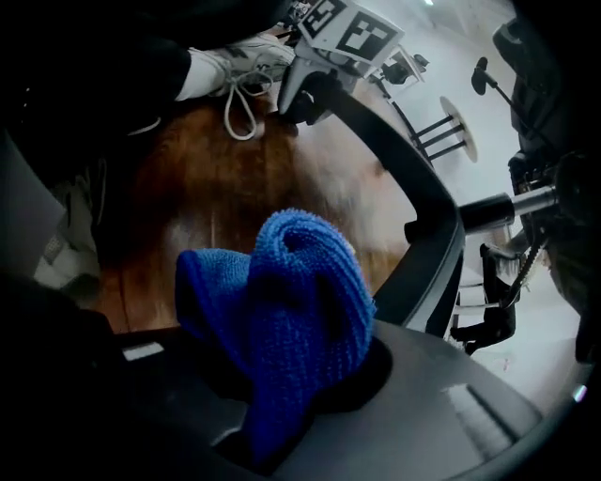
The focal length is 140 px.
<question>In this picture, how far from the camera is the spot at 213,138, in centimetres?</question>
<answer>15.2 centimetres</answer>
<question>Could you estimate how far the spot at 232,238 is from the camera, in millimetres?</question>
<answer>147 millimetres</answer>
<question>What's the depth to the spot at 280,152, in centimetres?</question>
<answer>20.4 centimetres</answer>
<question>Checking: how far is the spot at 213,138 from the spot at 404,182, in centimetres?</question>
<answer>27.3 centimetres</answer>
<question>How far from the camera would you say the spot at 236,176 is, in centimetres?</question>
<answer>16.1 centimetres</answer>
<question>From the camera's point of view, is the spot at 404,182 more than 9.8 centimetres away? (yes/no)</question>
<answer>yes</answer>
